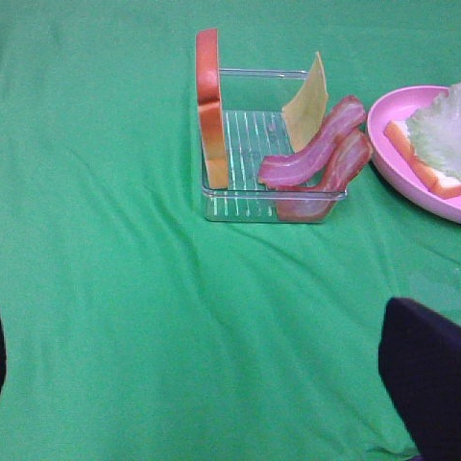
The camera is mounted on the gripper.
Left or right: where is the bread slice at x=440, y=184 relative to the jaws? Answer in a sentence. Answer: The side of the gripper that the bread slice at x=440, y=184 is on is the right.
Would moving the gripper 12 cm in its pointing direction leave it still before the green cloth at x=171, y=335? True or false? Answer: True.
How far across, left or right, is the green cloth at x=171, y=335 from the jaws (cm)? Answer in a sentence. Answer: The left/right displacement of the green cloth at x=171, y=335 relative to the tool tip is 1.4 cm to the left.
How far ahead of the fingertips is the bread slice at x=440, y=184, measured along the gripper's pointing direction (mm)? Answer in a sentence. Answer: To be level with the bread slice at x=440, y=184, the gripper must still advance 354 mm.
